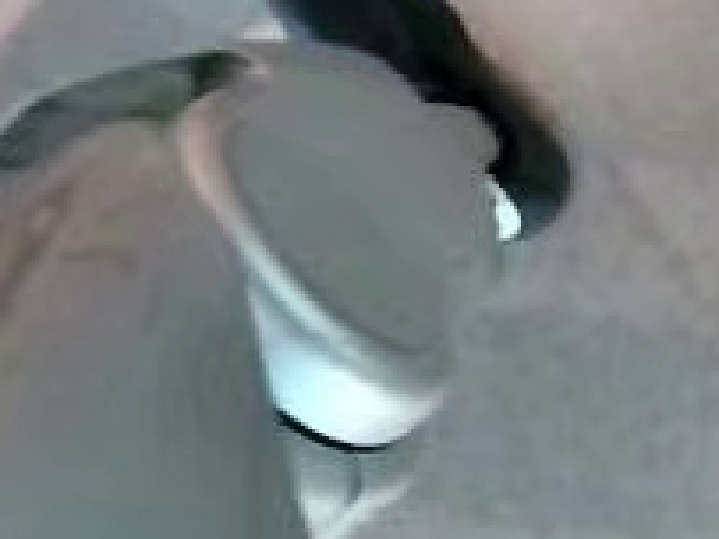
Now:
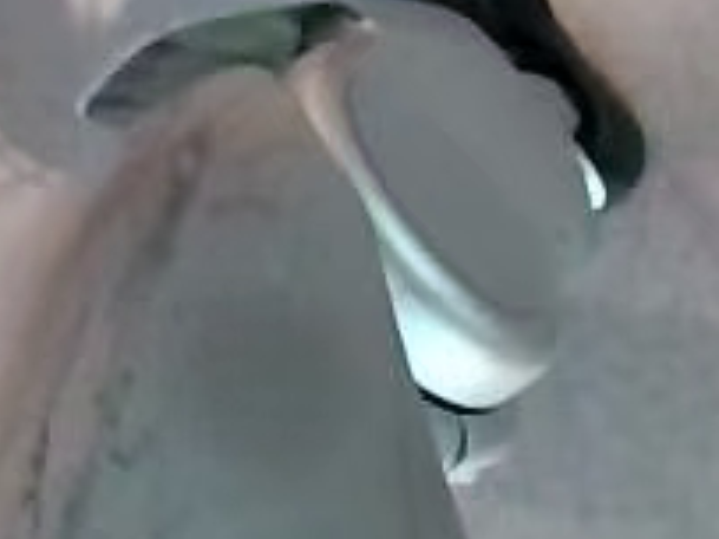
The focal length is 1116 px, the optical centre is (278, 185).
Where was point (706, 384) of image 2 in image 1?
[647, 397]
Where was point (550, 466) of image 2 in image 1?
[501, 487]
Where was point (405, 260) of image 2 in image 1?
[284, 303]
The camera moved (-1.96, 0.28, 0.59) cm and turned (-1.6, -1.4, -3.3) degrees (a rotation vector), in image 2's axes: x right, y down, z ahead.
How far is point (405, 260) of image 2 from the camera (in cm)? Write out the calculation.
In image 1: (284, 303)
Lens distortion: small
With the camera's turn undone = (284, 303) rotated by (1.6, 1.4, 3.3) degrees = (305, 273)
Disparity in x = 305 - 405 = -100 px
Pixels from centre = 305 - 278 = 27 px
Depth = (focal length * move right - pixels from centre * move ahead) / disparity = (1116 * (-1.96) - 27 * 0.59) / (-100) = (-2187.36 - 15.93) / (-100) = -2203.29 / (-100) = 22.0 cm
